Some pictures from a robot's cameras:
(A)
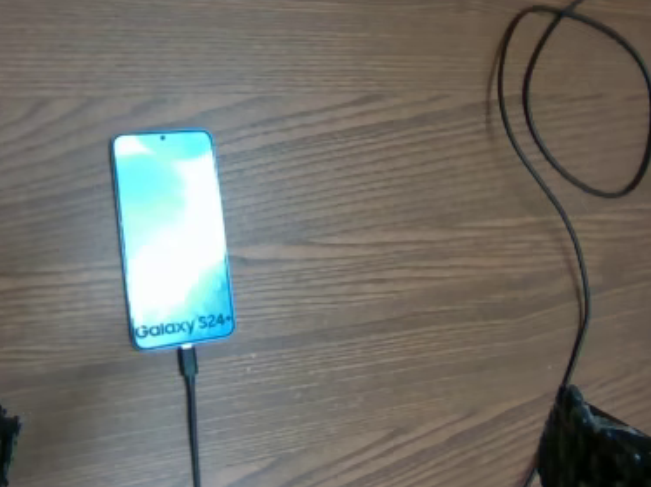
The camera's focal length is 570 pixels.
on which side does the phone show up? Left
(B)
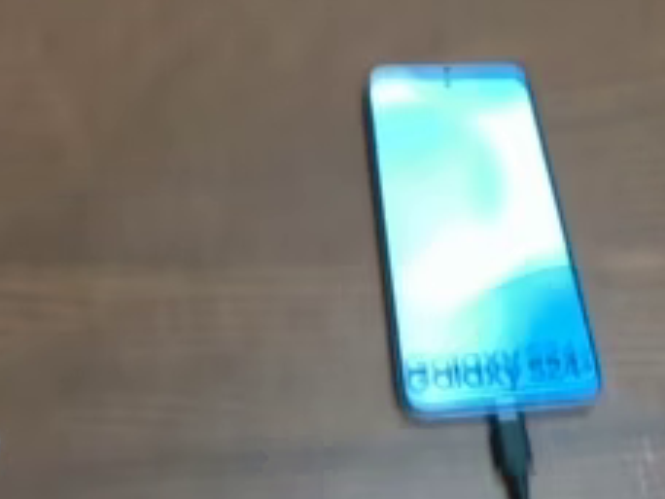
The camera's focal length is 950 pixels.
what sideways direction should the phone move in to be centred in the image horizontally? Left
